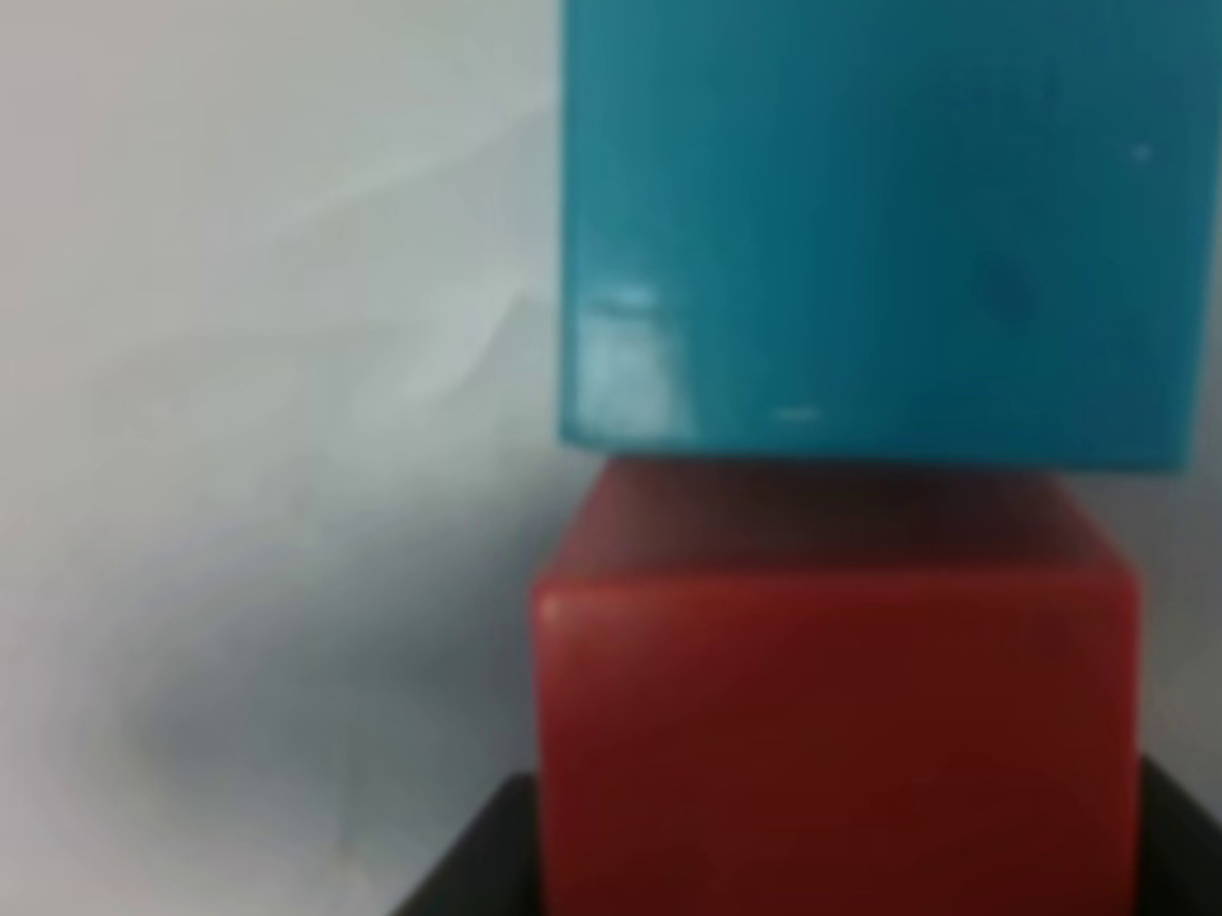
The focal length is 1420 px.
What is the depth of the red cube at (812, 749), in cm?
9.1
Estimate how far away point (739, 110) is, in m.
0.086
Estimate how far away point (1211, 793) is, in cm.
12.9
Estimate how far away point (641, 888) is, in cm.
9.4
